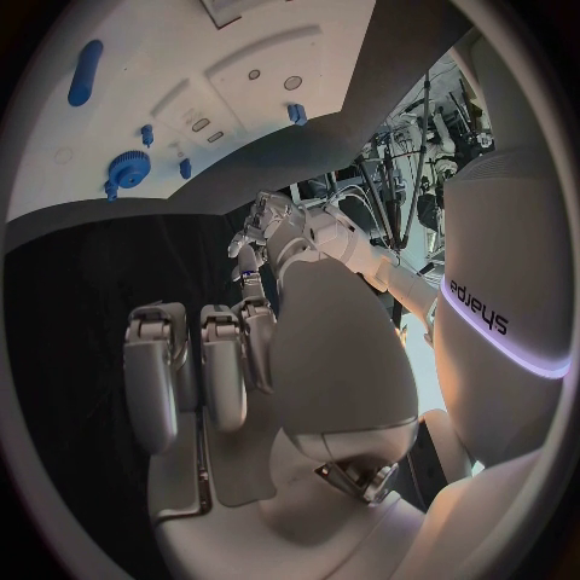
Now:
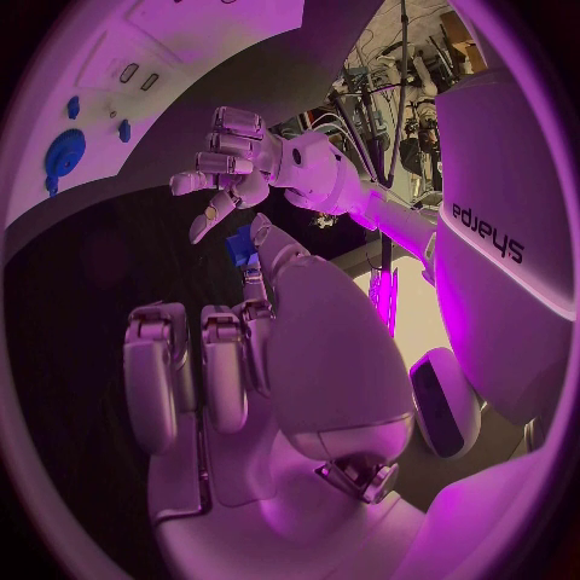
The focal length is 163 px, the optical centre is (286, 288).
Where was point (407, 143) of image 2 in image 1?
[424, 200]
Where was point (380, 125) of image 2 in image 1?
[399, 183]
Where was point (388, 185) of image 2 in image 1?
[402, 246]
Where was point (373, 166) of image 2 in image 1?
[390, 226]
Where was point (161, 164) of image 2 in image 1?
[205, 199]
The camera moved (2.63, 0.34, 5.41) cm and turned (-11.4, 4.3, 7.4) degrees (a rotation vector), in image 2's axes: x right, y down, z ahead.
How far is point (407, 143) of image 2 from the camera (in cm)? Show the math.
Same point in image 1: (424, 200)
Lens distortion: too large to triangulate
Depth ~ 167.4 cm
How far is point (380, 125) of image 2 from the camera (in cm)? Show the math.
Same point in image 1: (399, 183)
Lens distortion: too large to triangulate
Depth ~ 95.3 cm
